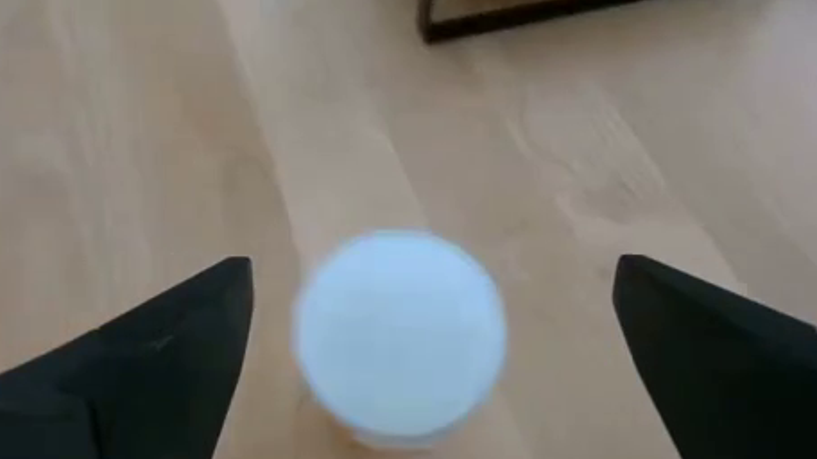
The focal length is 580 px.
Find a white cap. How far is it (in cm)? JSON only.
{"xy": [398, 334], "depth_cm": 12.0}
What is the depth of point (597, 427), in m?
0.173
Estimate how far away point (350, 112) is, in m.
0.234
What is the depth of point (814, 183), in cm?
22.1
